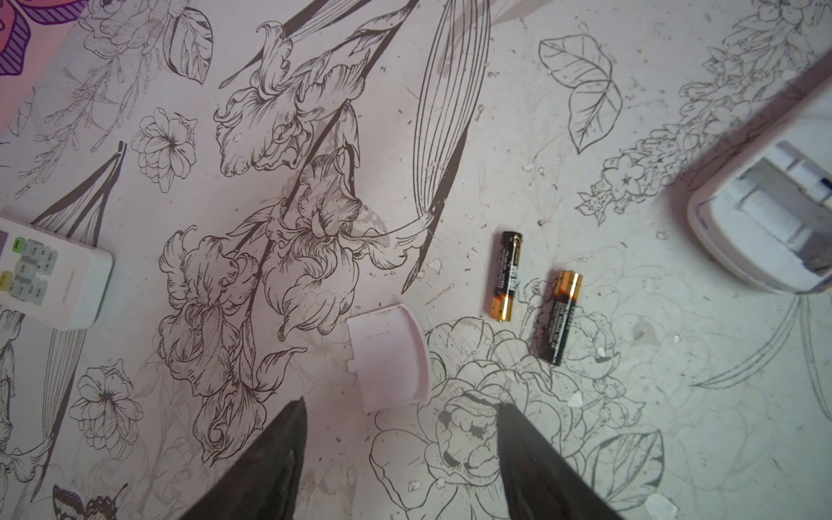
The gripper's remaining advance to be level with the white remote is 120 millimeters.
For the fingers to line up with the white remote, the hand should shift 242 millimeters to the left.
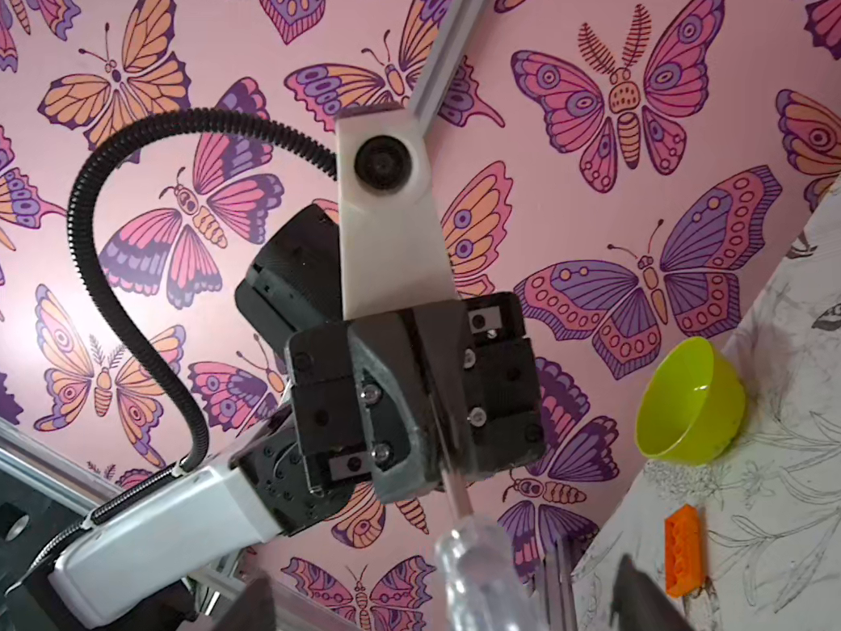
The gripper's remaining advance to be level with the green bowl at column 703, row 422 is 286 millimeters.
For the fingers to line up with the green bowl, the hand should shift 213 millimeters to the right.
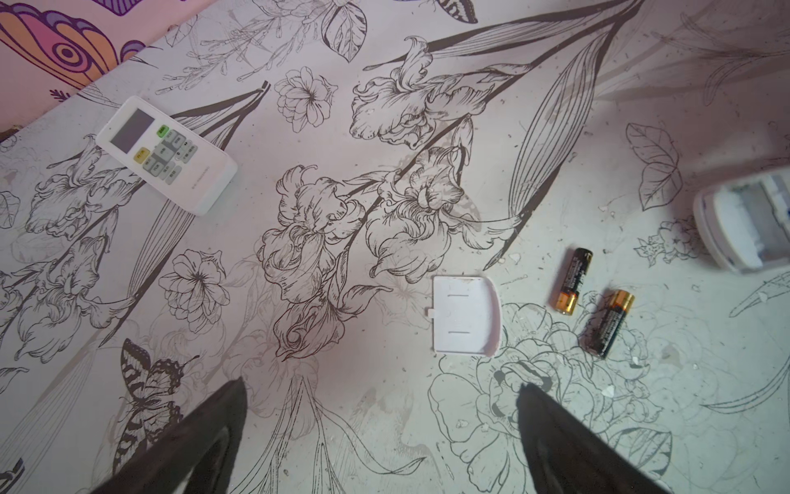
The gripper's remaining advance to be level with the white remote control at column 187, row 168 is 171 millimeters.
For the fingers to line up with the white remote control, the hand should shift 155 millimeters to the left.
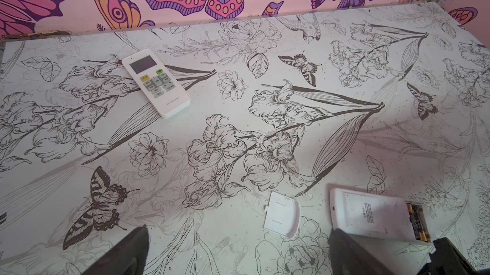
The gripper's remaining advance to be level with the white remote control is 245 millimeters.
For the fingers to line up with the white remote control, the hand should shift 126 millimeters to the left.
